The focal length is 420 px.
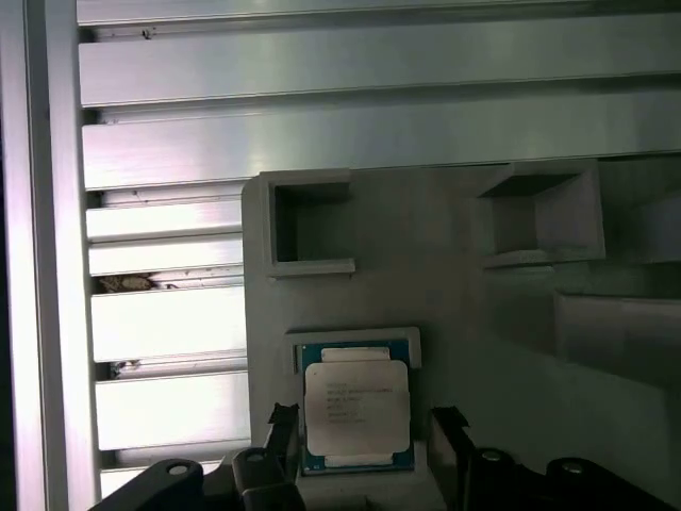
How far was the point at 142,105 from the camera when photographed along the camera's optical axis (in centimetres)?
19.8

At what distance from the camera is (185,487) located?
0.309ft

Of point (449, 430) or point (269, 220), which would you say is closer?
point (449, 430)

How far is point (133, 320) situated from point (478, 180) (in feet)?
0.564

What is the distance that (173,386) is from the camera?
0.192m

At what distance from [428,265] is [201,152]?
0.118m

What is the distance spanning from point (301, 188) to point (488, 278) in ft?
0.312

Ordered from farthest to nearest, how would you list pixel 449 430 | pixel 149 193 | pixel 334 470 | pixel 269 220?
1. pixel 149 193
2. pixel 334 470
3. pixel 269 220
4. pixel 449 430

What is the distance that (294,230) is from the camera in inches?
7.35

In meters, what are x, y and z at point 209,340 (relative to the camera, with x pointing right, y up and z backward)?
(-0.061, -0.037, -0.194)

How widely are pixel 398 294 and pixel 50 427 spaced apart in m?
0.169

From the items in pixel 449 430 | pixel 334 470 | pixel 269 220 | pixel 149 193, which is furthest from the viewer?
pixel 149 193

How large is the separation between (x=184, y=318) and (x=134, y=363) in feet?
0.104

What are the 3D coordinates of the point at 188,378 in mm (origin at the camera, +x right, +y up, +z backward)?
(-69, -54, -192)

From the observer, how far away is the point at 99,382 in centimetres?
19.1

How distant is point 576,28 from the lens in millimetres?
206

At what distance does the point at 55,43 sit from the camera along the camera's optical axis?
0.197 meters

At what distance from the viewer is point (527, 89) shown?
20.4 cm

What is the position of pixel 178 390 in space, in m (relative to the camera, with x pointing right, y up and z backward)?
(-0.074, -0.059, -0.192)

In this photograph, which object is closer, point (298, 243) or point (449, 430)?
point (449, 430)

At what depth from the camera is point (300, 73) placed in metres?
0.200

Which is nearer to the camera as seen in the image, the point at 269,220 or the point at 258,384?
the point at 269,220

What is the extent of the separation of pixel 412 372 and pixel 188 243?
0.389ft
